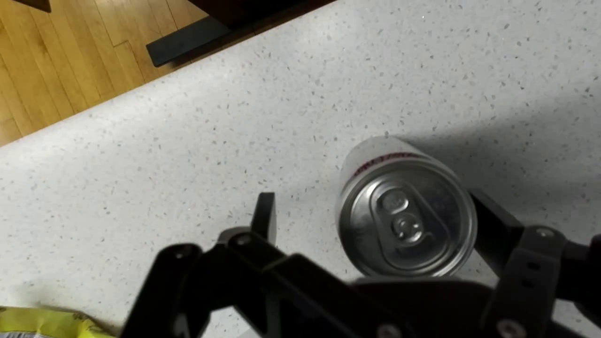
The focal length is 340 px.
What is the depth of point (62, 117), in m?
1.25
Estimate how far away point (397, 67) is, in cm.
23.0
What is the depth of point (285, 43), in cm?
23.5
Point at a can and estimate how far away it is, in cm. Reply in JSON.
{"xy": [405, 209], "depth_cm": 14.1}
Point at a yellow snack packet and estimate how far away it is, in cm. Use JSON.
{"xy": [26, 323], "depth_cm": 25.8}
